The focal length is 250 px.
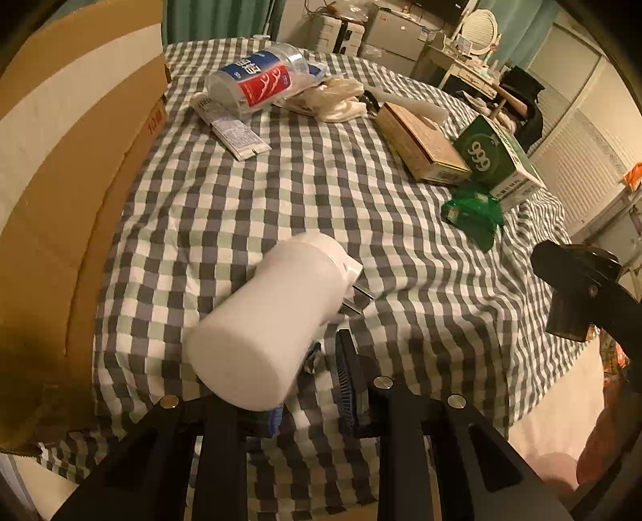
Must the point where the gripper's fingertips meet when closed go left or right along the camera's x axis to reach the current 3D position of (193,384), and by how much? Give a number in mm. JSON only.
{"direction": "left", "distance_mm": 61}

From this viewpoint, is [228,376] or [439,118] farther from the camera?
[439,118]

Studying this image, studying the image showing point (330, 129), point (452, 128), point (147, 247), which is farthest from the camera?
point (452, 128)

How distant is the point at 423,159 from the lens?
19.4 cm

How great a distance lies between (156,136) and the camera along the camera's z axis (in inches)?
6.61

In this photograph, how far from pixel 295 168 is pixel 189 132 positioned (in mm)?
110

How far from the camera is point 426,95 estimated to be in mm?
316

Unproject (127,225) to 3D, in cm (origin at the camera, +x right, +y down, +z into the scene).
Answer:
(-12.6, -3.3, 13.2)

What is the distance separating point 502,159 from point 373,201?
16.3 cm

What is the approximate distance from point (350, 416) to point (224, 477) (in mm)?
43

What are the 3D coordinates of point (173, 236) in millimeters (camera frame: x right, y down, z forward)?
(-87, -24, 137)

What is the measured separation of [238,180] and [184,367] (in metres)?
0.13

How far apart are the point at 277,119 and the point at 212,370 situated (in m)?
0.23

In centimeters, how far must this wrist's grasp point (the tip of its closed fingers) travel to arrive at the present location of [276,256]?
5.2

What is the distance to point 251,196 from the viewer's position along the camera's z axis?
0.16 meters

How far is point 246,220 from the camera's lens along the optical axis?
154 mm

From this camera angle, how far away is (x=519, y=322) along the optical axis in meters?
0.15

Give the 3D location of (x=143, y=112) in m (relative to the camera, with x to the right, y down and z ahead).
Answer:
(-0.119, -0.115, 0.117)

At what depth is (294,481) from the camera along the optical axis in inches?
3.72

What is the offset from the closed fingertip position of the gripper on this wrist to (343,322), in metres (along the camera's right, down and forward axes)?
(0.019, -0.006, 0.009)

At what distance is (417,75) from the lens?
127.4 centimetres

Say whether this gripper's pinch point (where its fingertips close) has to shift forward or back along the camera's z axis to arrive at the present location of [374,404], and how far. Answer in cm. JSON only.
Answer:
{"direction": "back", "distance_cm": 6.0}

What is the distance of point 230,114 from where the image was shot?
0.18 meters

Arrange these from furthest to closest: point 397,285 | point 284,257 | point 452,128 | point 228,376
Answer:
point 452,128 → point 397,285 → point 284,257 → point 228,376

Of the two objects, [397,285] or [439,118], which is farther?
[439,118]

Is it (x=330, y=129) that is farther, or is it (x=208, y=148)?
(x=330, y=129)

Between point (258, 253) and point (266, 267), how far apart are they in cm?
5.3
